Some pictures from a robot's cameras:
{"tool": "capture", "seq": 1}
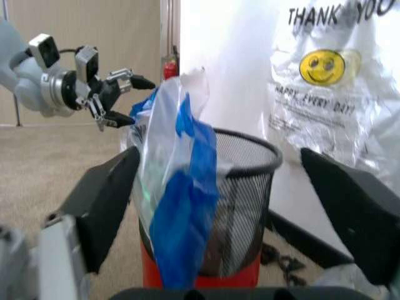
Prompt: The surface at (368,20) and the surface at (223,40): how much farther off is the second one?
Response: 40.7 cm

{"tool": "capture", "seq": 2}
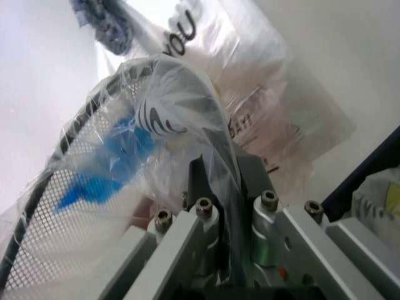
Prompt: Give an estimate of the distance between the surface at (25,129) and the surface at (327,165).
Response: 65.2 cm

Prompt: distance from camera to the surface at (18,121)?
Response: 43.8 cm

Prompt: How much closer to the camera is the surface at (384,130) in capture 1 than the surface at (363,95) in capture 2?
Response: 4.9 cm

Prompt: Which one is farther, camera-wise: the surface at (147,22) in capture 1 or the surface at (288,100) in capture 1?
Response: the surface at (147,22) in capture 1

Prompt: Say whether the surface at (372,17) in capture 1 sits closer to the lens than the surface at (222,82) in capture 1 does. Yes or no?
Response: yes

